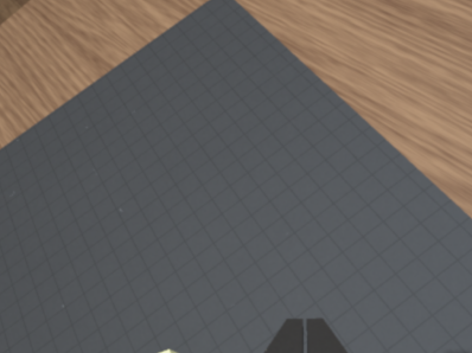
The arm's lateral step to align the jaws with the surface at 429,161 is 0.06 m to the right.
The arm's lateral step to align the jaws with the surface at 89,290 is 0.12 m to the left.
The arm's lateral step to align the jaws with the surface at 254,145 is 0.03 m to the left.
